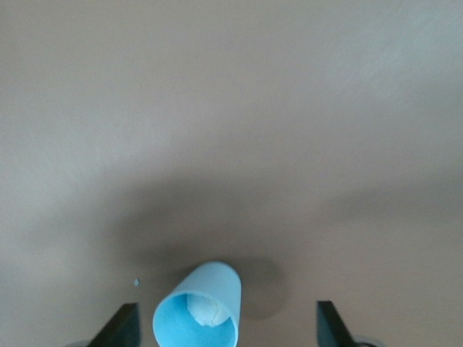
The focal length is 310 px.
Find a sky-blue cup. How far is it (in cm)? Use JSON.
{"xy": [195, 320], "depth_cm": 29.1}
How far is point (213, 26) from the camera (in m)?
0.28
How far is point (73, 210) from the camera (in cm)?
33.9
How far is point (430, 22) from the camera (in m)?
0.26
